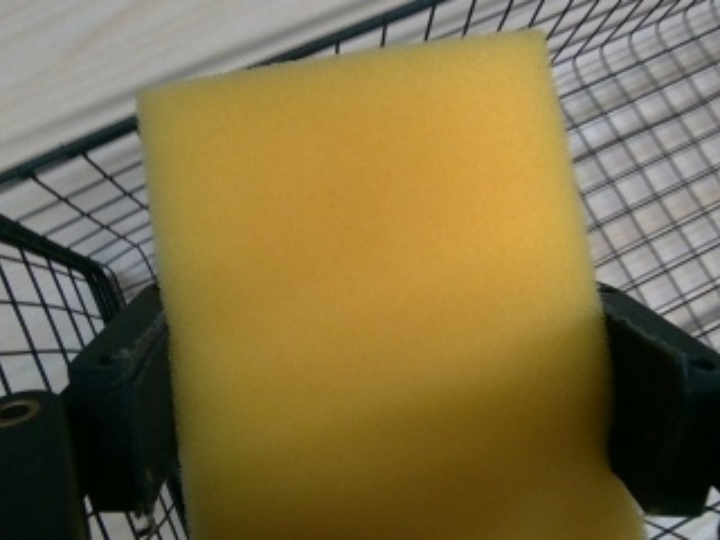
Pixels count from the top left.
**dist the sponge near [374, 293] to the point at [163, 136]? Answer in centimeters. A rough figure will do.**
It's about 4 centimeters.

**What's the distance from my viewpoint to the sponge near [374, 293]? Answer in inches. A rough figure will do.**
The depth is 3 inches.

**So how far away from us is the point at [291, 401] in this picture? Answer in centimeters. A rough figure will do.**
The point at [291, 401] sits about 8 centimeters away.

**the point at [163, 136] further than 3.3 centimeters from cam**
Yes

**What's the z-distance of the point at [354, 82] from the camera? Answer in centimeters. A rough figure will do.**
I'd estimate 8 centimeters.

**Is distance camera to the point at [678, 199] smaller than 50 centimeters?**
Yes

